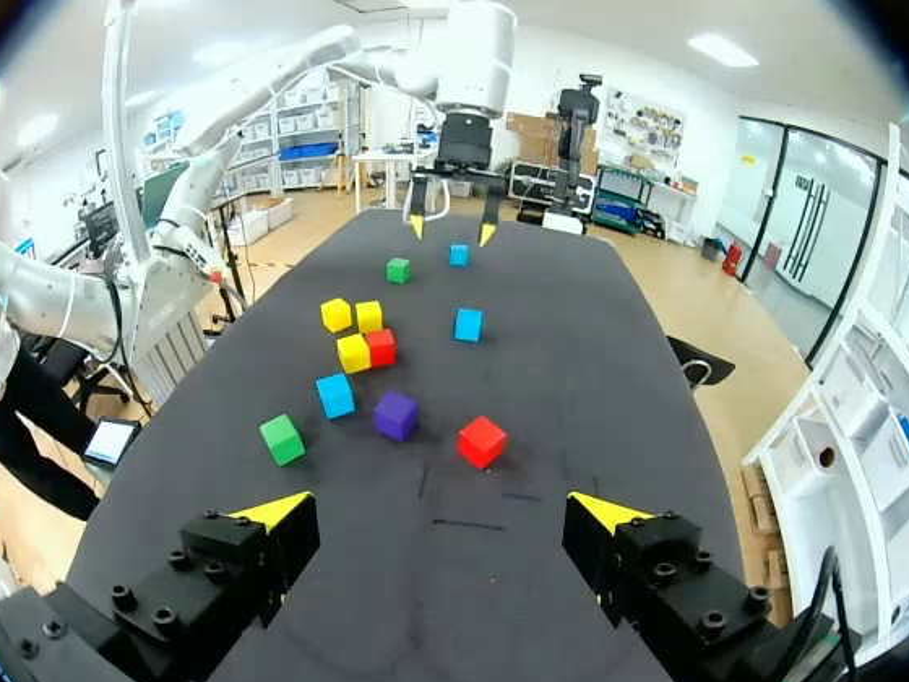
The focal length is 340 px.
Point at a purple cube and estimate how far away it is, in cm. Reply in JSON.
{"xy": [395, 413], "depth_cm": 30.5}
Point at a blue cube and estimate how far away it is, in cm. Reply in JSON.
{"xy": [333, 388], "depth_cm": 32.1}
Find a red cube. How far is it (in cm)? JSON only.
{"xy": [481, 442], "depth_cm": 29.0}
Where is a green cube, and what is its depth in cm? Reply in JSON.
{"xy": [283, 439], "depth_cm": 27.0}
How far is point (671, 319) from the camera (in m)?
2.10
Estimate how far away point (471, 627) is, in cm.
19.5
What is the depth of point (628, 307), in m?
0.54
